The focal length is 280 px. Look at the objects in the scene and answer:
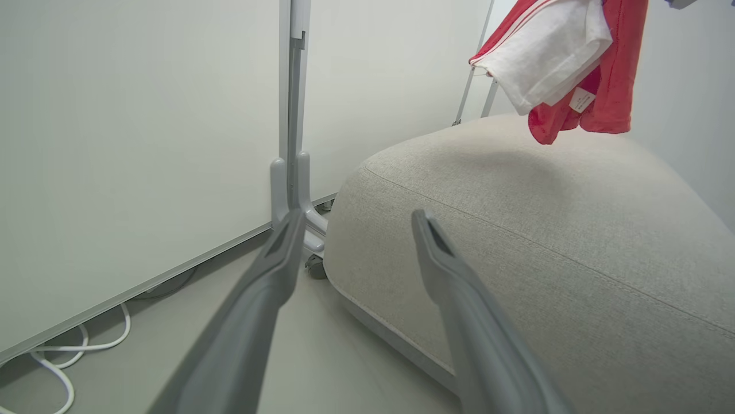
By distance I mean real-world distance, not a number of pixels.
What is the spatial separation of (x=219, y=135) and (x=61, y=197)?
233 millimetres

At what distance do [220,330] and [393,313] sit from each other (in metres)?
0.39

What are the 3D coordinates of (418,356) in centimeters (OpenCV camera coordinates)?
(7.9, 24.8, 43.2)

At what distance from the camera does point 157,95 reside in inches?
15.68

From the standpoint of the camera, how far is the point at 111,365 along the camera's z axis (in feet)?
1.41

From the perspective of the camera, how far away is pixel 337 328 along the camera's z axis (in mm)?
555

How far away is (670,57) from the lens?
917mm

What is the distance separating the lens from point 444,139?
0.52 meters

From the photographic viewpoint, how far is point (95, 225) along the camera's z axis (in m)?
0.39

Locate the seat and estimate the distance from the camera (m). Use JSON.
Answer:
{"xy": [517, 242], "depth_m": 0.305}

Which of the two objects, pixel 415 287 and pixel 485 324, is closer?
pixel 485 324

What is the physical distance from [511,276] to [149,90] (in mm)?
530

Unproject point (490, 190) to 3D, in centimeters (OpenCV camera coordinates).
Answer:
(15.6, -1.0, 35.6)

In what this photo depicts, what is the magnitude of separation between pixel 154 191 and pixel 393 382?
51.3 centimetres

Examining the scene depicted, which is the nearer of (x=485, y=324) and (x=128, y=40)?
(x=485, y=324)

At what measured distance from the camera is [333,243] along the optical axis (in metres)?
0.47

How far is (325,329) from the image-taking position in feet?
1.80
